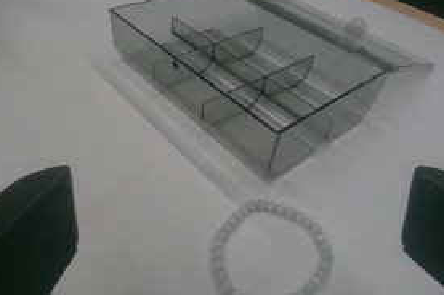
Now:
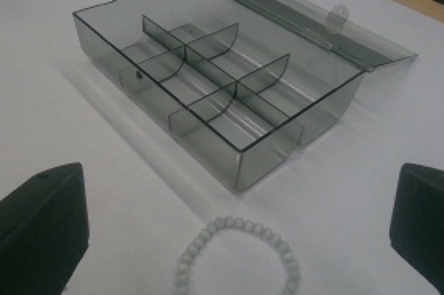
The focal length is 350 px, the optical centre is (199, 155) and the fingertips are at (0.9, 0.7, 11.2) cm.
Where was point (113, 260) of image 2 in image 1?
[148, 236]
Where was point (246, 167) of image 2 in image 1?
[280, 150]
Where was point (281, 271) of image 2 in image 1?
[314, 252]
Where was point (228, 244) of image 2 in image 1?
[261, 225]
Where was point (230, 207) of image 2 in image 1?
[261, 192]
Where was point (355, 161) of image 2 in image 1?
[379, 156]
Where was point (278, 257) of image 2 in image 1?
[310, 239]
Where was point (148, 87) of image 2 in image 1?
[184, 77]
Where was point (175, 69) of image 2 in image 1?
[203, 67]
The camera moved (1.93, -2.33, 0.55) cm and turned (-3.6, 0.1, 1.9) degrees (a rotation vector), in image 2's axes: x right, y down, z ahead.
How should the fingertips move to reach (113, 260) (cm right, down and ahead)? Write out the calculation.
Match in image 1: (148, 236)
Lens distortion: small
Corrected for the turn = (148, 236) rotated by (3.6, -0.1, -1.9) degrees = (150, 215)
Disparity in y = 215 − 260 = -45 px
Pixels from centre = 215 − 155 = 60 px
Depth = (focal length × move down − pixels from centre × move ahead) ÷ disparity = (350 × (-2.33) − 60 × 0.55) ÷ (-45) = (-815.5 − 33) ÷ (-45) = -848.5 ÷ (-45) = 18.9 cm
Right of the camera = (x − centre x) × depth ÷ focal length = (113 − 199) × 18.9 ÷ 350 = -4.6 cm
Down from the camera = (y − centre y) × depth ÷ focal length = (260 − 155) × 18.9 ÷ 350 = 5.7 cm
From the fingertips = (right, down, depth) − fingertips = (-4.6, 5.7, 18.9) − (0.9, 0.7, 11.2) = (-5.5, 5.0, 7.7) cm
Is that point where the fingertips would close? no
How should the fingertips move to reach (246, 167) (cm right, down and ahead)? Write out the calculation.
Match in image 1: (280, 150)
Lens distortion: small
Corrected for the turn = (280, 150) rotated by (3.6, -0.1, -1.9) degrees = (279, 125)
Disparity in y = 125 − 167 = -42 px
Pixels from centre = 125 − 155 = -30 px
Depth = (focal length × move down − pixels from centre × move ahead) ÷ disparity = (350 × (-2.33) − (-30) × 0.55) ÷ (-42) = (-815.5 − (-16.5)) ÷ (-42) = -799 ÷ (-42) = 19.0 cm
Right of the camera = (x − centre x) × depth ÷ focal length = (246 − 199) × 19.0 ÷ 350 = 2.6 cm
Down from the camera = (y − centre y) × depth ÷ focal length = (167 − 155) × 19.0 ÷ 350 = 0.7 cm
From the fingertips = (right, down, depth) − fingertips = (2.6, 0.7, 19.0) − (0.9, 0.7, 11.2) = (1.7, 0.0, 7.8) cm
Is that point where the fingertips would close? no
